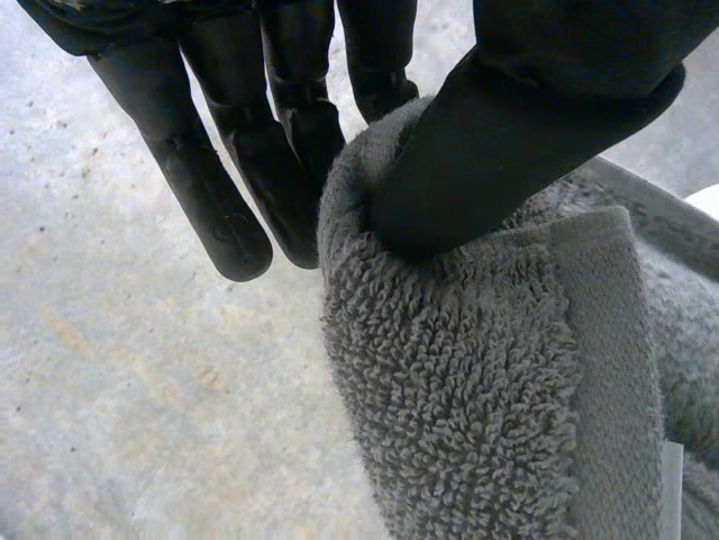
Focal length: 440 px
Question: How far away does the point at column 133, row 214 sit from the point where this was shot in meters?
Answer: 0.680

Question: How far away does the point at column 112, row 126 sit from the point where this was shot in meters?
Answer: 0.692

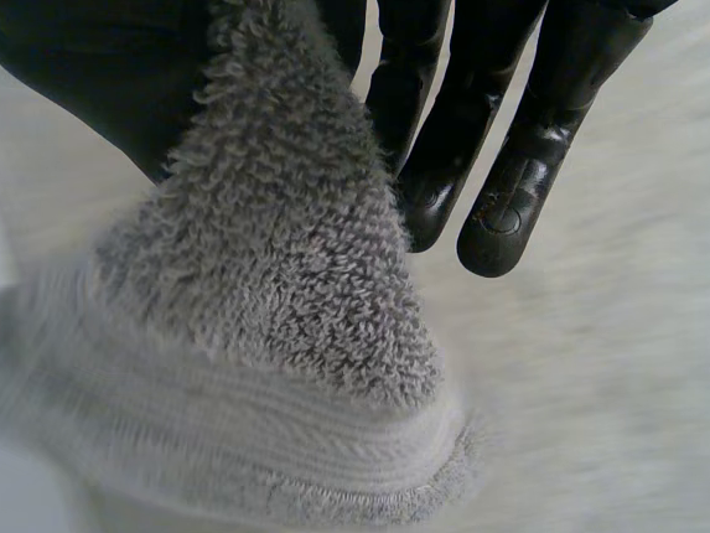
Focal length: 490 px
Question: How far away does the point at column 34, row 523 sit from the point where this was shot in meters?
Answer: 0.490

Question: How far away does the point at column 9, row 507 sit from the point where this was shot in meters?
Answer: 0.470

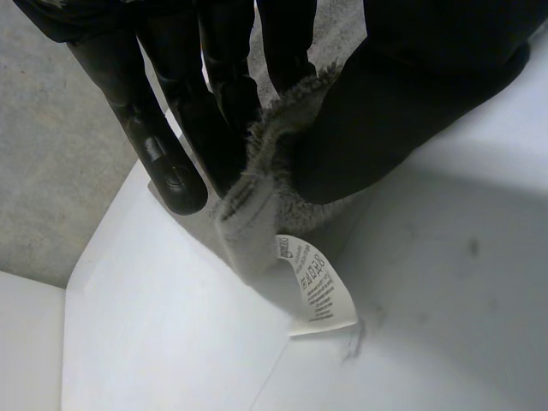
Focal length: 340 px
Question: How far away does the point at column 120, row 249 sit from the point where this was shot in meters?
Answer: 0.471

Question: How far away does the point at column 149, row 260 sit from the point where this was shot in meters?
Answer: 0.390

